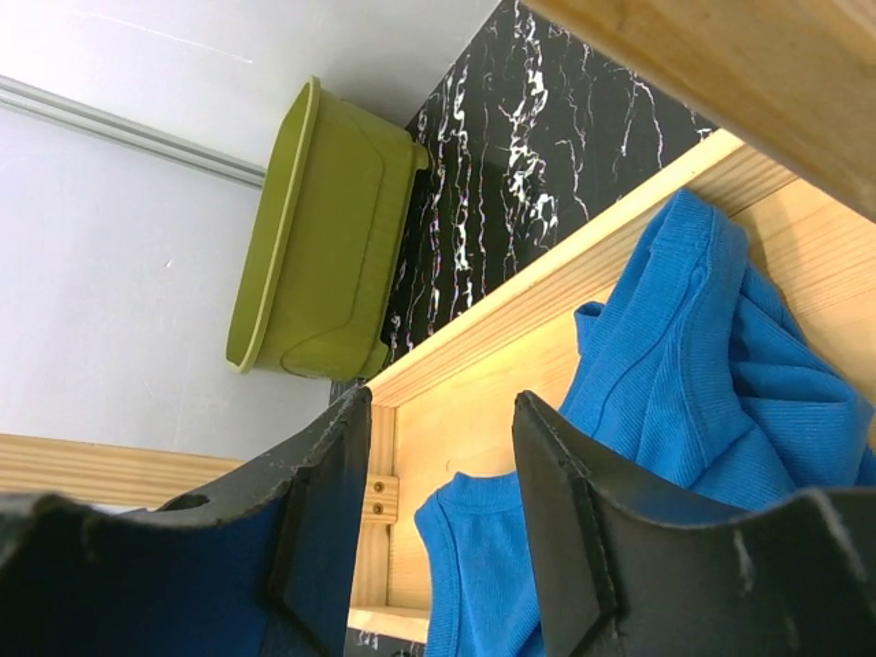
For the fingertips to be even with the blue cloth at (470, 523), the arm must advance 4.4 cm.
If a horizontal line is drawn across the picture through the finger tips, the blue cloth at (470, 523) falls below it.
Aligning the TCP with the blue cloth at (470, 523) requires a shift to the right.
